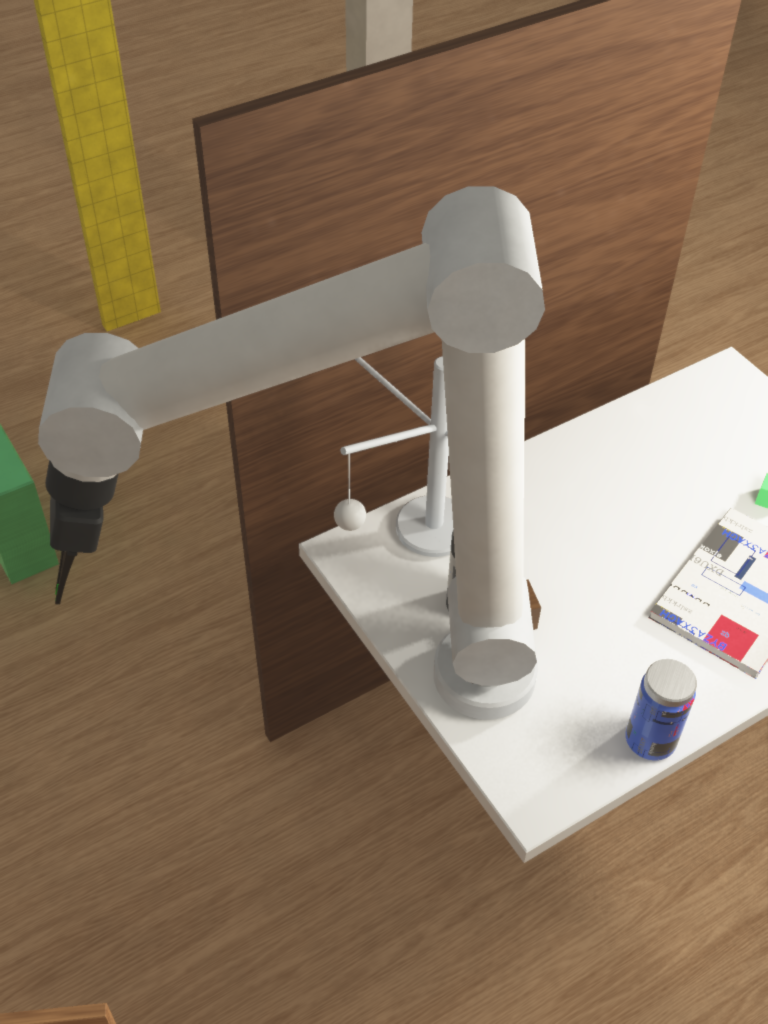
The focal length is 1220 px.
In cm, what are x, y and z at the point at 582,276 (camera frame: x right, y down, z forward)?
(30.9, -36.7, 190.1)

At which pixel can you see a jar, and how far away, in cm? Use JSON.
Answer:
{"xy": [661, 709], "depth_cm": 138.5}

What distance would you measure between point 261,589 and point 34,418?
1.173m

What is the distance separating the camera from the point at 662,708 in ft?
4.542

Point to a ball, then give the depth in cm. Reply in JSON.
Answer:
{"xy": [350, 514], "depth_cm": 150.1}

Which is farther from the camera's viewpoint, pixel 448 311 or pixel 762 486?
pixel 762 486

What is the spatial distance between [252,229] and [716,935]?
1.446 metres

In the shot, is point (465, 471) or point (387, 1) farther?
point (387, 1)

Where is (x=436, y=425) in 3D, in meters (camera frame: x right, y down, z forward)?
(0.066, -0.109, 1.538)

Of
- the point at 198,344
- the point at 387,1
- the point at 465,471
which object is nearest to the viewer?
the point at 198,344

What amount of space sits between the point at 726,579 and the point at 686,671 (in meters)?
0.279

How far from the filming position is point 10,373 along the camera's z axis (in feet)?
9.904

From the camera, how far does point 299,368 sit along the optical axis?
111.7 centimetres

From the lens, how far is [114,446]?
1193 millimetres

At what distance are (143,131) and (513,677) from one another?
110.32 inches

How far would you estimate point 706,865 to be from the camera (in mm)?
2194

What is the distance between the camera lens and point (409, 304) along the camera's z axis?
1.052m

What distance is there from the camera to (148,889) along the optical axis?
2.152m

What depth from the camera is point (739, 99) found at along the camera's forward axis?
3897 mm
